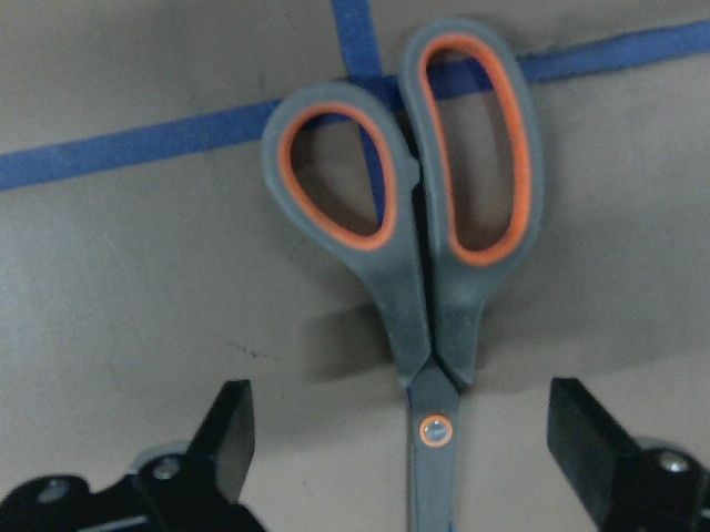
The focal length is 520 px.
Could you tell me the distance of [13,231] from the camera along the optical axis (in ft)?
0.527

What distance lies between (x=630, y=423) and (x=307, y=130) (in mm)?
144

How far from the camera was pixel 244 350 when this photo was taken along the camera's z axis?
16.9 centimetres

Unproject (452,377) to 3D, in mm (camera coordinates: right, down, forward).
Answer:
(28, 37, 168)

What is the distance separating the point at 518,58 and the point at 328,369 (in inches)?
4.41

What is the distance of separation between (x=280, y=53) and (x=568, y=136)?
89mm

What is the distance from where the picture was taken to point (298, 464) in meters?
0.178

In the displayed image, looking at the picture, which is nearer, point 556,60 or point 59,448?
point 556,60

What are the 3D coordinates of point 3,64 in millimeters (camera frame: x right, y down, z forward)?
(-105, -58, 151)

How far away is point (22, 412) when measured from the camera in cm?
17.2

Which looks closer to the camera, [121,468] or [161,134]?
[161,134]

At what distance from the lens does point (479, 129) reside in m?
0.155

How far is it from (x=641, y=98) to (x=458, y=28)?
2.32 inches

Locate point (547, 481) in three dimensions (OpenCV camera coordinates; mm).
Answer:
(63, 75, 179)

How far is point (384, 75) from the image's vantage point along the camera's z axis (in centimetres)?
15.2

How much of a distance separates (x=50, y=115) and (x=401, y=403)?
5.53 inches

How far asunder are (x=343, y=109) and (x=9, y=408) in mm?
147

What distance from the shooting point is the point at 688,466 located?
0.098m

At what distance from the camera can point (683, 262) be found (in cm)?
16.3

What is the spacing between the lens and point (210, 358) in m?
0.170
